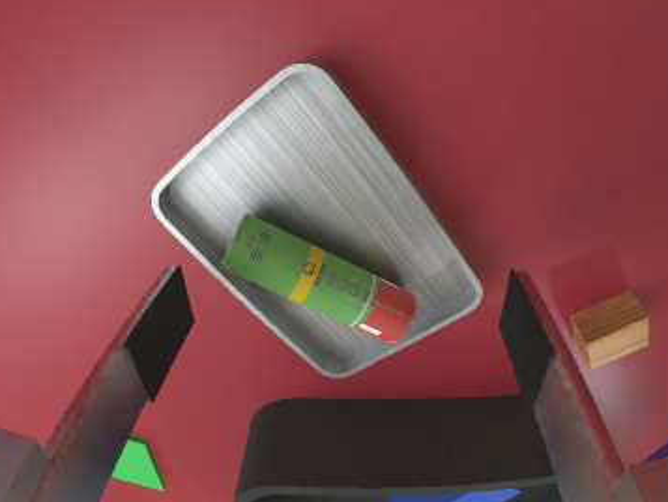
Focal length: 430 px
Query: What's the depth to the tray @ 320,203 in cm?
Result: 15.0 cm
Query: the camera and the battery @ 319,280 less than 30 cm apart?
Result: yes
Query: If you measured from the camera, would pixel 594,160 or pixel 405,384 be closer?
Result: pixel 594,160
Query: Find out if the block @ 610,330 is farther than 6 cm from the camera
Result: yes
Query: What's the 3D distance the battery @ 319,280 to the block @ 610,330 in cm?
Result: 12.4 cm
Query: Measure the straight-line distance from pixel 277,90 to the bin @ 397,465. Use cm.
Result: 15.8 cm
Query: Work out whether the bin @ 397,465 or pixel 154,45 is the more distant one.
Result: the bin @ 397,465
Query: is pixel 367,160 behind pixel 369,15 depth-wise
Result: yes
